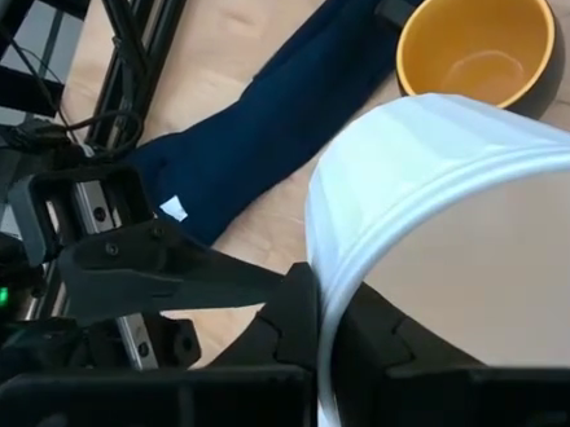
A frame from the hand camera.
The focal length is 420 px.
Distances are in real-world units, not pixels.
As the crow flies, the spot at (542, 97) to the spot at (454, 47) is 9.0 centimeters.
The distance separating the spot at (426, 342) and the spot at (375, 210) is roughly 2.7 centimeters.
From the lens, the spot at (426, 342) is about 6.6 centimeters away.
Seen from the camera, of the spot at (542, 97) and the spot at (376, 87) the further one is the spot at (376, 87).
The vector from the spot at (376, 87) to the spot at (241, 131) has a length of 13.4 centimeters.
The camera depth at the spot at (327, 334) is 8.2 centimeters.
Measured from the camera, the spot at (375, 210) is 8.2 centimeters away.
